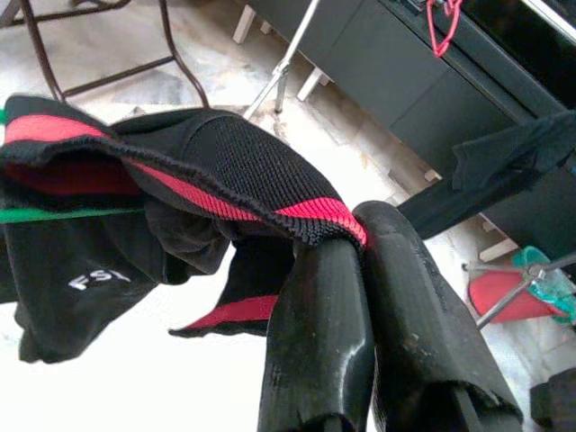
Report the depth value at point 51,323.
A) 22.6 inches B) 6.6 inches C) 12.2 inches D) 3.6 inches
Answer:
C)
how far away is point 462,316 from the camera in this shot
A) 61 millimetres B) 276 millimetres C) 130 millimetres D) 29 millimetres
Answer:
A)
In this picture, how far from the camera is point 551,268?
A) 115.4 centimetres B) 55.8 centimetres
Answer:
A)
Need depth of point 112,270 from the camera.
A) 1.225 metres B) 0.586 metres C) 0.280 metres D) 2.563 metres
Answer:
C)
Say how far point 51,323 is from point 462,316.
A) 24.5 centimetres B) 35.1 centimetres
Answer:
B)
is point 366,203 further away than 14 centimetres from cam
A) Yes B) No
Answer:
B)
